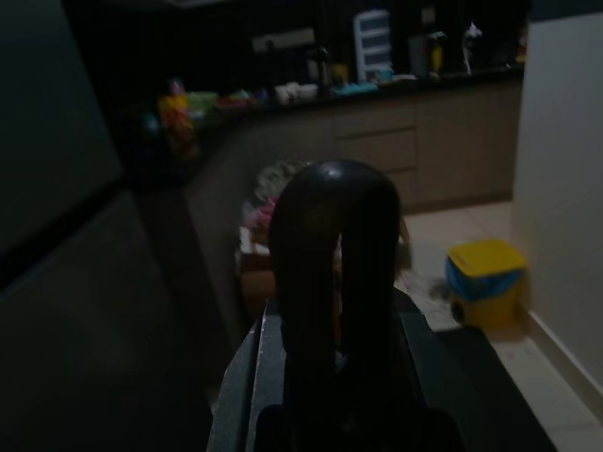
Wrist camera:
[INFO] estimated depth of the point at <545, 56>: 0.951 m.
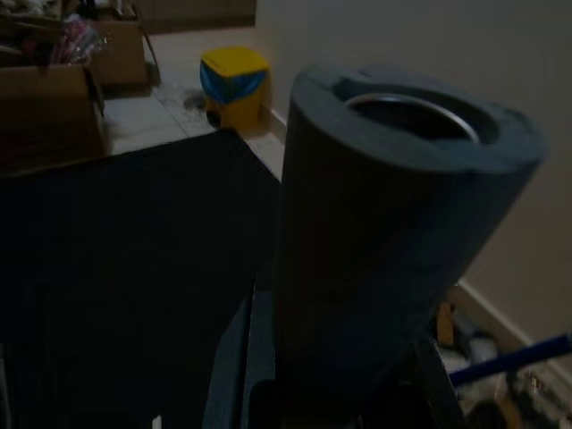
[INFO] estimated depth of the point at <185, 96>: 1.523 m.
